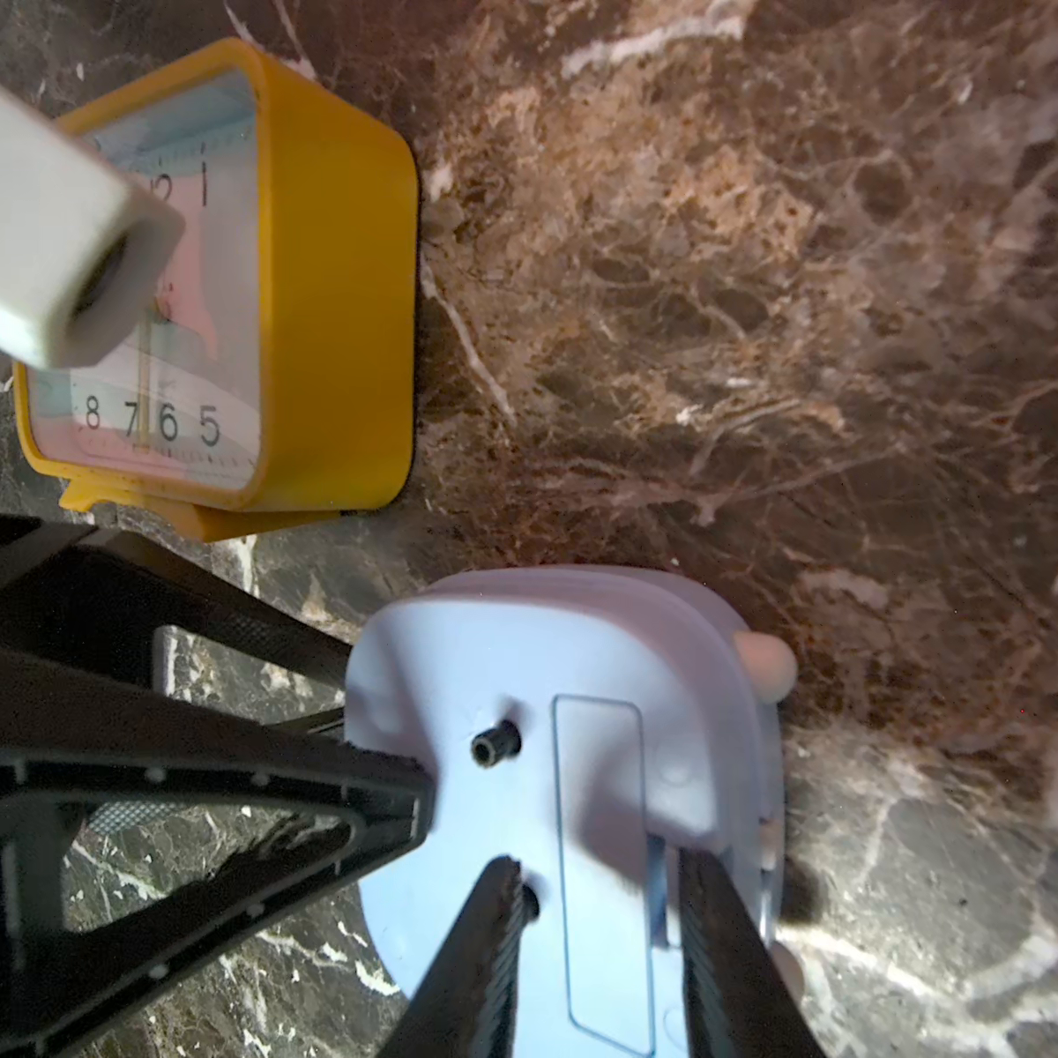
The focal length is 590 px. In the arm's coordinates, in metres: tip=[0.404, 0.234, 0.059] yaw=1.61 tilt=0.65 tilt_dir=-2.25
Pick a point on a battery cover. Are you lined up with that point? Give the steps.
Battery cover: pixel (600, 778)
Where the gripper would land if lowered straight down: (615, 865)
Offset right in the image ≈ -0.002 m
Offset up in the image ≈ 0.013 m
Image right, in the arm's axes = (cos(yaw), sin(yaw)) = (cos(1.61), sin(1.61)) = (-0.039, 0.999)
Image up, in the arm's axes = (-sin(yaw), cos(yaw)) = (-0.999, -0.039)
Move = offset right * image right + offset up * image up = -0.002 * (-0.039, 0.999) + 0.013 * (-0.999, -0.039) = (-0.013, -0.003) m
New position = tip + move = (0.404, 0.234) + (-0.013, -0.003) = (0.391, 0.231) m
Length of the move = sqrt((-0.013)^2 + (-0.003)^2) = 0.013 m
Lined up (within 0.02 m)? 0.013 < 0.02, so yes
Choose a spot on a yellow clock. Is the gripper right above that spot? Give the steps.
Yellow clock: pixel (323, 275)
Where the gripper would land if lowered straight down: (615, 865)
Offset right in the image ≈ -0.080 m
Offset up in the image ≈ 0.106 m
Image right, in the arm's axes = (cos(yaw), sin(yaw)) = (cos(1.61), sin(1.61)) = (-0.039, 0.999)
Image up, in the arm's axes = (-sin(yaw), cos(yaw)) = (-0.999, -0.039)
Move = offset right * image right + offset up * image up = -0.080 * (-0.039, 0.999) + 0.106 * (-0.999, -0.039) = (-0.103, -0.084) m
New position = tip + move = (0.404, 0.234) + (-0.103, -0.084) = (0.301, 0.150) m
Length of the move = sqrt((-0.103)^2 + (-0.084)^2) = 0.133 m
Lined up (within 0.02 m)? 0.133 >= 0.02, so no
